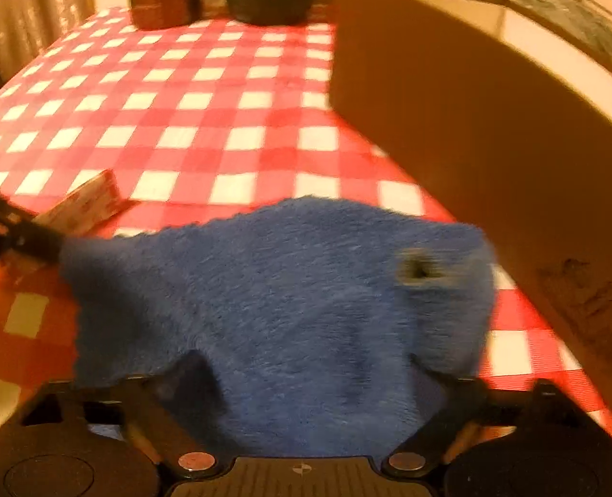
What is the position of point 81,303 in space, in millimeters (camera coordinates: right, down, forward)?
(-113, 26, 154)

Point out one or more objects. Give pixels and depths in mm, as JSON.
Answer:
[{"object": "packet", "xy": [86, 202], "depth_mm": 181}, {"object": "cloth", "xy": [282, 304], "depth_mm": 162}, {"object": "box", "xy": [517, 156], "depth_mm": 157}]

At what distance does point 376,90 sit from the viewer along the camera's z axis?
0.226m

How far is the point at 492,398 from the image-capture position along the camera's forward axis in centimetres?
7.7

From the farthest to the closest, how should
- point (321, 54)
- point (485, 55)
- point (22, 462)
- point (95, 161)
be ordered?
point (321, 54) > point (95, 161) > point (485, 55) > point (22, 462)

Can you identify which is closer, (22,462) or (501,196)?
(22,462)

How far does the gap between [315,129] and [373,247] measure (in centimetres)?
12.5

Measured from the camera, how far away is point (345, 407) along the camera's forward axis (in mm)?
130

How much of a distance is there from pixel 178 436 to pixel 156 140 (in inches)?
9.34

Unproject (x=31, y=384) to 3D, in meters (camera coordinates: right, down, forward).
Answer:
(-0.138, 0.065, 0.132)

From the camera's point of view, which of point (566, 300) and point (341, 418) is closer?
point (341, 418)

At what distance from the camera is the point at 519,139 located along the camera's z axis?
152 millimetres

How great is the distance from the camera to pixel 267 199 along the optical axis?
8.50 inches

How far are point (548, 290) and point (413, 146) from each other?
0.405ft

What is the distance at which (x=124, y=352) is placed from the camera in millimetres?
128

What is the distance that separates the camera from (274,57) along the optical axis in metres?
0.343

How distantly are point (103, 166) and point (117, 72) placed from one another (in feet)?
0.560

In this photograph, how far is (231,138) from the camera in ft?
0.827
